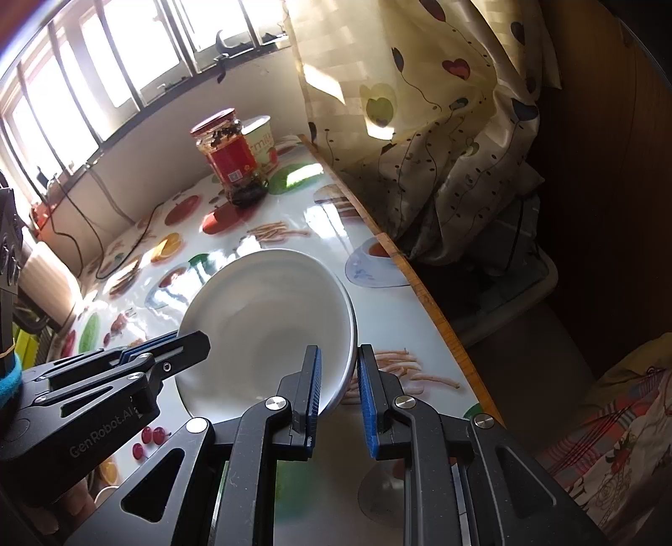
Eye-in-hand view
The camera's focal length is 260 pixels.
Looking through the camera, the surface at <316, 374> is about 0.10 m away.
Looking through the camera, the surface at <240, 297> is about 0.16 m away.
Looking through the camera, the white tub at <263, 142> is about 0.35 m away.
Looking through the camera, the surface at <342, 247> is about 0.24 m away.
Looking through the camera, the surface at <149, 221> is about 0.43 m away.
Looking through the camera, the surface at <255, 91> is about 0.40 m away.
